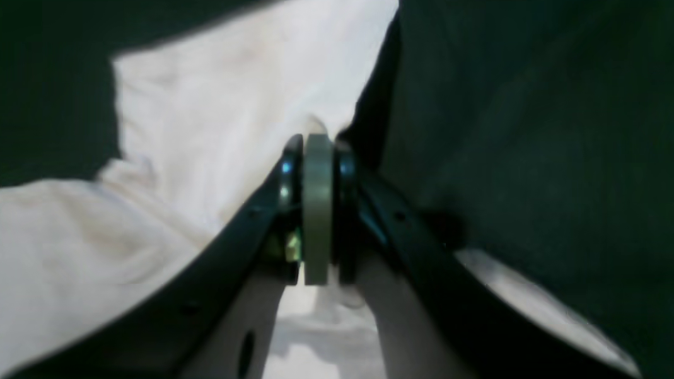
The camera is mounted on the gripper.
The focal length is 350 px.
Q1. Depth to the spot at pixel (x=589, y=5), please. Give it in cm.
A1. The distance from the camera to the spot at pixel (x=589, y=5) is 16.1 cm.

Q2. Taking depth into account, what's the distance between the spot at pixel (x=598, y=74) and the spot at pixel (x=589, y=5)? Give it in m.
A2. The Euclidean distance from the spot at pixel (x=598, y=74) to the spot at pixel (x=589, y=5) measures 0.032 m.

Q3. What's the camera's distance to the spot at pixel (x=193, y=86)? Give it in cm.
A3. The spot at pixel (x=193, y=86) sits 19.6 cm from the camera.

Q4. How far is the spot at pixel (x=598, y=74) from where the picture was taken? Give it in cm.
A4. The spot at pixel (x=598, y=74) has a depth from the camera of 16.1 cm.

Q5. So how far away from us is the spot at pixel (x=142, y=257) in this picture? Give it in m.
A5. Looking through the camera, the spot at pixel (x=142, y=257) is about 0.206 m away.

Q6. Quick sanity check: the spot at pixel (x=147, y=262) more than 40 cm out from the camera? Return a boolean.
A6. false

